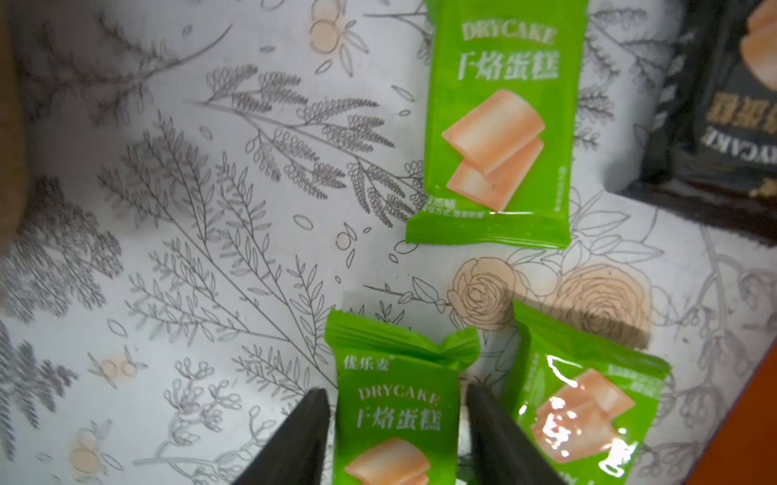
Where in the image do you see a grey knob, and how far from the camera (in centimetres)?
Grey knob not found.
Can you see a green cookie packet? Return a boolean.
True
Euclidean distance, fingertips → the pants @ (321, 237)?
Not found.
